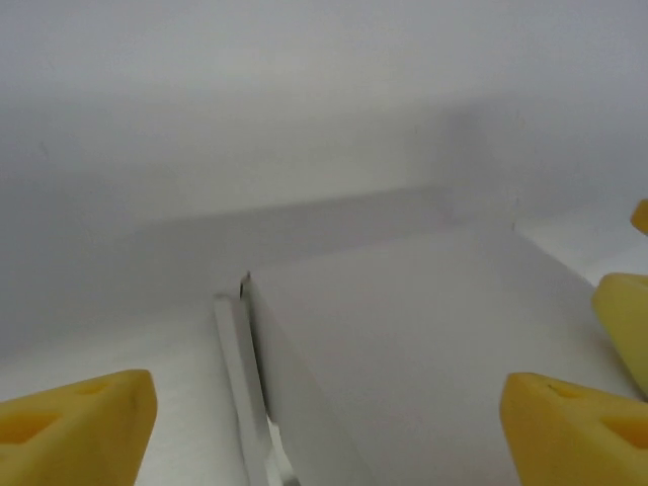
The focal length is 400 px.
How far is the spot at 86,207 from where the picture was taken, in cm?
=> 16
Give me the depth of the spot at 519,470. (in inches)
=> 3
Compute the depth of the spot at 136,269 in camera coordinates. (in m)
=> 0.16
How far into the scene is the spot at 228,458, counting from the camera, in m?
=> 0.16
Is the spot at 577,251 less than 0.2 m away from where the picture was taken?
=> No
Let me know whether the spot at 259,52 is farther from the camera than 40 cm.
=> No
